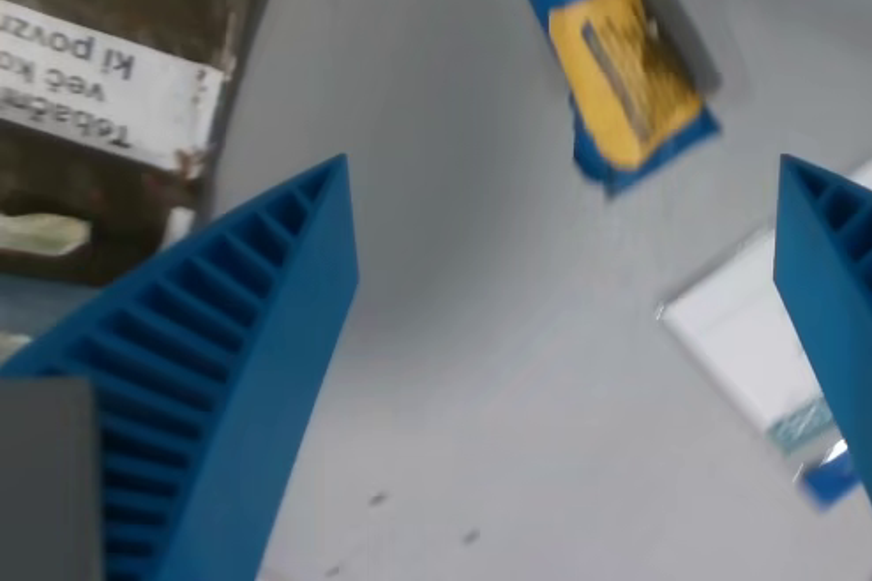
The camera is 29.9 centimetres above the work surface.
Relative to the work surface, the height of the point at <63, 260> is 1.9 centimetres.
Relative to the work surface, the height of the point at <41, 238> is 1.9 centimetres.
